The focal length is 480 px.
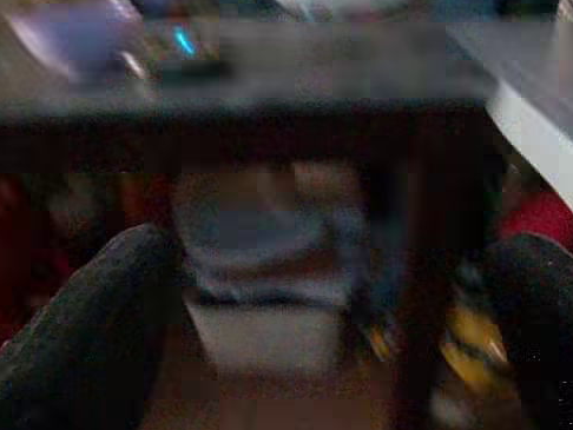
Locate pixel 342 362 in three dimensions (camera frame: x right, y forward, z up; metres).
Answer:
(0.117, 0.992, -0.308)

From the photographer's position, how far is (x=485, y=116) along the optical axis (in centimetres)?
44.3

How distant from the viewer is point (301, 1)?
2.490 ft

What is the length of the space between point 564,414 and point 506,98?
1.310ft

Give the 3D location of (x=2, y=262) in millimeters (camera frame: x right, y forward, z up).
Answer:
(-509, 863, -85)

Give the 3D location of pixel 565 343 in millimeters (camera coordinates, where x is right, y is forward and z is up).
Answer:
(42, 71, -20)

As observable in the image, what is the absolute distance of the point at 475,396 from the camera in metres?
0.817

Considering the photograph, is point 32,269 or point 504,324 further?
point 32,269

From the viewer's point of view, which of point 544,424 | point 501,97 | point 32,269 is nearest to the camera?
point 544,424

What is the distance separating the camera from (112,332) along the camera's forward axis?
6.9cm

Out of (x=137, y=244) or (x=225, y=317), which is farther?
(x=225, y=317)

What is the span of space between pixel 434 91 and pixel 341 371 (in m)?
0.697

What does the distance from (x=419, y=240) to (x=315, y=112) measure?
0.626 feet

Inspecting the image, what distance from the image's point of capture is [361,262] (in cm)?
92.4

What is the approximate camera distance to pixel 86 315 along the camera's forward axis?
6.8cm

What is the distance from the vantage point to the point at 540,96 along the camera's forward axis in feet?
1.293

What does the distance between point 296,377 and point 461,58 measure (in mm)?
688

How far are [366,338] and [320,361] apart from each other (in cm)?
10.5

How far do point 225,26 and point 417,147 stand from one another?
46.3 centimetres

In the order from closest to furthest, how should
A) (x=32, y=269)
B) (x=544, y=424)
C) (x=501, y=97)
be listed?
(x=544, y=424), (x=501, y=97), (x=32, y=269)

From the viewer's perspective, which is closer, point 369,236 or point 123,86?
point 123,86

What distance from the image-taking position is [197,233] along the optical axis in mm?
981

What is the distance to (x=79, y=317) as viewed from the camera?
6.7 centimetres
